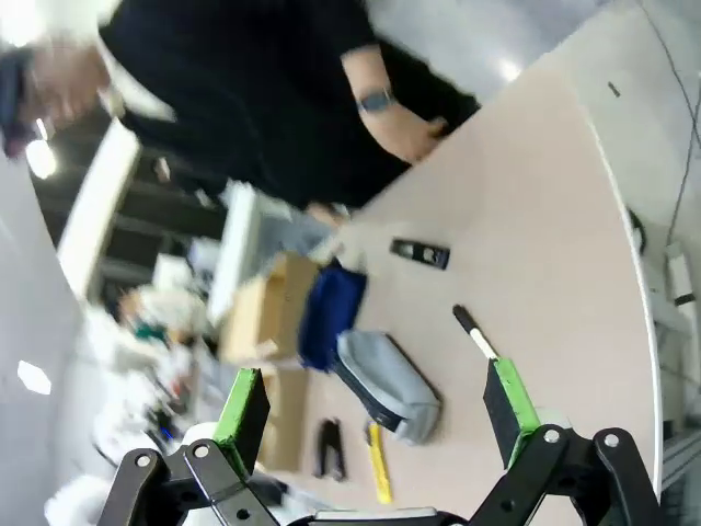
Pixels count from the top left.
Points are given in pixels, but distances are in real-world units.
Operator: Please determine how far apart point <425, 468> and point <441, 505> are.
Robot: 6.0 cm
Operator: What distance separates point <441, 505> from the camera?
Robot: 43.4 cm
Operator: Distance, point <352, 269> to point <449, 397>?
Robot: 39.4 cm
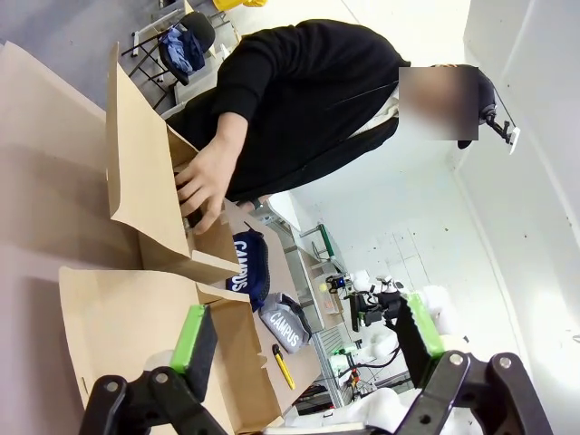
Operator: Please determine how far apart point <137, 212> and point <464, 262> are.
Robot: 367.4 cm
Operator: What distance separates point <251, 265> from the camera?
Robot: 76.4 cm
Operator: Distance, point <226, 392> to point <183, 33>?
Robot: 235.2 cm
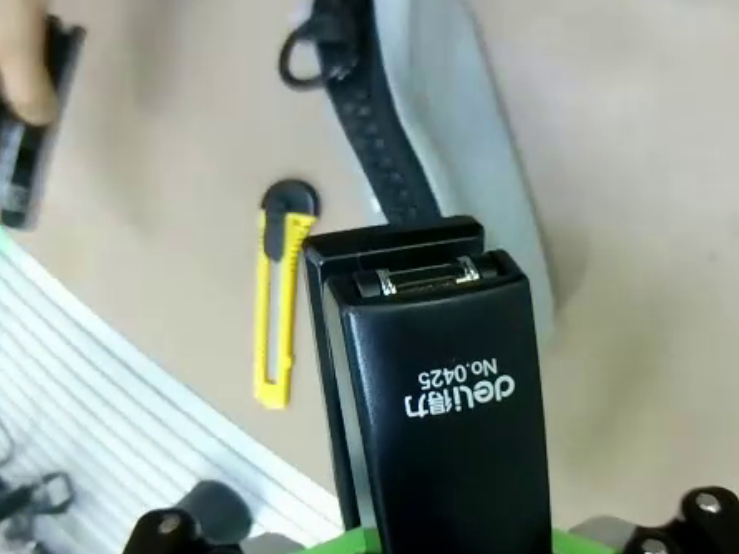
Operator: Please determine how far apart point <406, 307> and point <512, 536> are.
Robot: 5.0 cm
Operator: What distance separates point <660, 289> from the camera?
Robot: 30.1 cm
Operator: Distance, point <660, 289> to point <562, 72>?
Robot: 12.9 cm
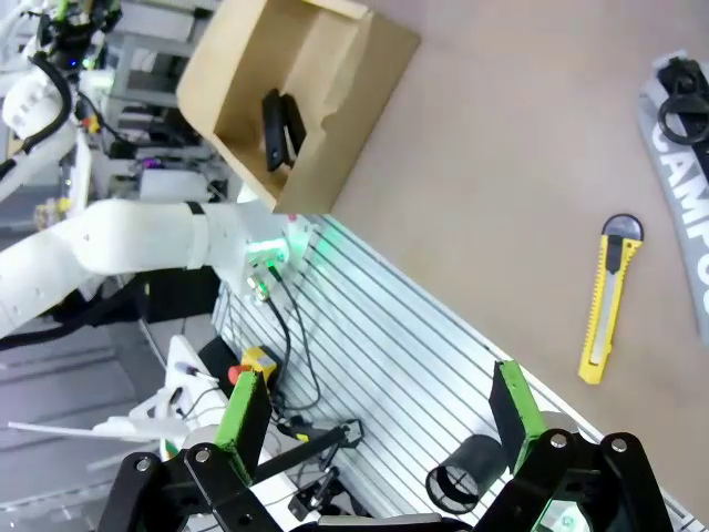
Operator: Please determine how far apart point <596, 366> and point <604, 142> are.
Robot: 19.6 cm
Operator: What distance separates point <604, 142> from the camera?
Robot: 28.1 cm
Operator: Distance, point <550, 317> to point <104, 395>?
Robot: 298.8 cm
